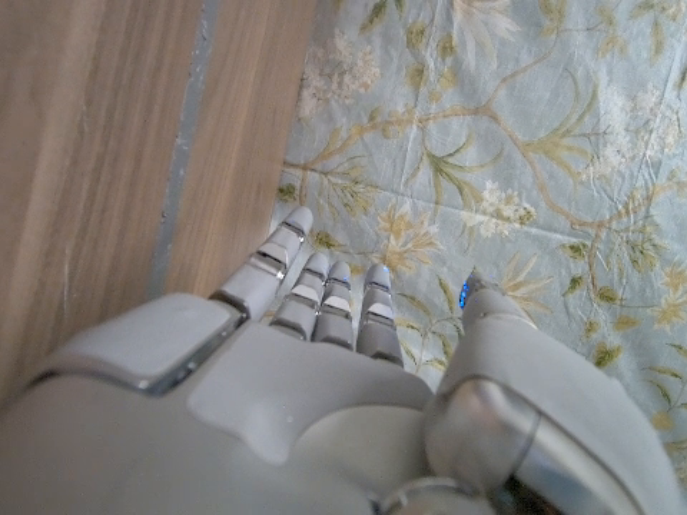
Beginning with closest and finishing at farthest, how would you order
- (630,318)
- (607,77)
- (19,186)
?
1. (19,186)
2. (607,77)
3. (630,318)

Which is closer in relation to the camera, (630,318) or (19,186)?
(19,186)

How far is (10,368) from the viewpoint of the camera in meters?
0.125

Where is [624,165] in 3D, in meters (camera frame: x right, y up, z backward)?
(0.400, 0.120, -0.434)

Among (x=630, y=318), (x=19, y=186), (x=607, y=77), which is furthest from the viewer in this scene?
(x=630, y=318)

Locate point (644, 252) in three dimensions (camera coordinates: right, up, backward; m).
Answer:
(0.450, 0.006, -0.450)

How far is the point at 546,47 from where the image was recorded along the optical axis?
42.2 centimetres

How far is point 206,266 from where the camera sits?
0.281 meters

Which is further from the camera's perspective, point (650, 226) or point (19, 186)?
point (650, 226)

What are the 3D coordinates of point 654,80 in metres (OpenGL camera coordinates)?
(0.426, 0.223, -0.419)

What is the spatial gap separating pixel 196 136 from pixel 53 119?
4.07 inches

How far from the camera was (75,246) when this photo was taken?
14.3 centimetres

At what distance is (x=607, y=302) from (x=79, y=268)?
617mm

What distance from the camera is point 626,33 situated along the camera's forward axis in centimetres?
41.3

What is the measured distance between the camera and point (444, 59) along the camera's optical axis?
439 millimetres

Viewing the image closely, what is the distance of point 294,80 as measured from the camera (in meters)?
0.432

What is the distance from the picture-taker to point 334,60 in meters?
0.458

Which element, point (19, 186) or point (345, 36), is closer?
point (19, 186)

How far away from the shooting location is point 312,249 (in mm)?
479

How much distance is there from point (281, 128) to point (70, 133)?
313 mm

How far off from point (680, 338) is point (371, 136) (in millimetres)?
566

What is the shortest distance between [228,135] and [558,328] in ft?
1.696

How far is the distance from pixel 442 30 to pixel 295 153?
0.254m
